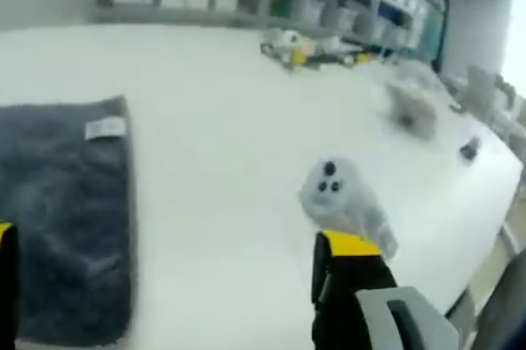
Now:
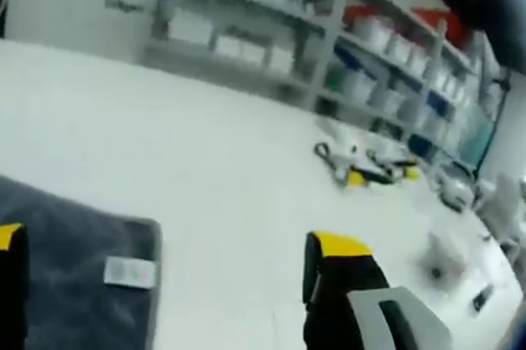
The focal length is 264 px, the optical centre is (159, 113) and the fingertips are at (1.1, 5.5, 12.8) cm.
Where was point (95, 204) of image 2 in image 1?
[70, 101]
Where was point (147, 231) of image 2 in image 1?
[116, 106]
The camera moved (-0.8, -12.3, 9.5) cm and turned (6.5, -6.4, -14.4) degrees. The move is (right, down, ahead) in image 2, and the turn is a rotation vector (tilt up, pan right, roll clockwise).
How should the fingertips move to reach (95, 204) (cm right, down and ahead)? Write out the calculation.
Match in image 1: (70, 101)
Lens distortion: too large to triangulate
Depth ≈ 33.1 cm
Right of the camera ≈ -8.6 cm
Down from the camera ≈ 12.1 cm
Offset = (right, down, depth) - fingertips = (-8.6, 12.1, 33.1) - (1.1, 5.5, 12.8) = (-9.7, 6.6, 20.3) cm
Is that point where the fingertips would close? no
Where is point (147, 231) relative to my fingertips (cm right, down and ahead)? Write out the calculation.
Match in image 1: (116, 106)
Lens distortion: too large to triangulate
Depth ≈ 30.0 cm
Right of the camera ≈ -1.5 cm
Down from the camera ≈ 14.4 cm
Offset = (right, down, depth) - fingertips = (-1.5, 14.4, 30.0) - (1.1, 5.5, 12.8) = (-2.6, 8.9, 17.2) cm
Is that point where the fingertips would close? no
